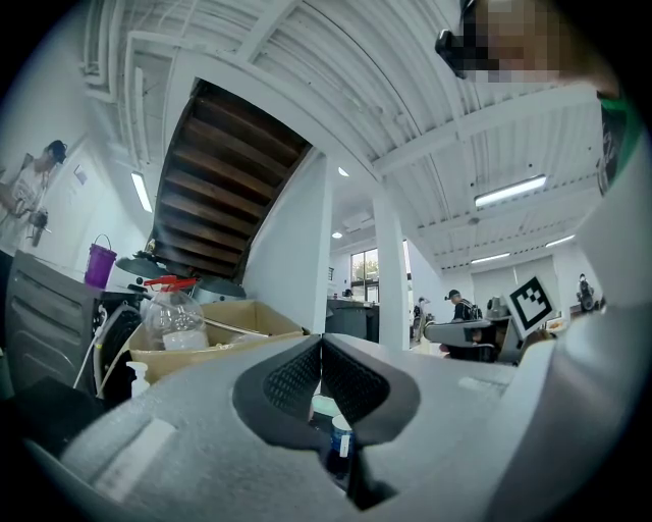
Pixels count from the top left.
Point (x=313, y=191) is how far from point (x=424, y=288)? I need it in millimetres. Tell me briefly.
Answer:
The real-world distance between point (x=424, y=288) and point (x=313, y=191) is approximately 6061 mm.
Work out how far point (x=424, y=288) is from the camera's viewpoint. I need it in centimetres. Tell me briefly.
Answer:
Relative to the camera, point (x=424, y=288) sits at a depth of 543.5 cm.
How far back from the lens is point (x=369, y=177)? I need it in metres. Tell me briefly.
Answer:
Point (x=369, y=177) lies at roughly 1.605 m from the camera.
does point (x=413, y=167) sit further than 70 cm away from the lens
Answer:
Yes
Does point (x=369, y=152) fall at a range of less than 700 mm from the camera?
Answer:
No
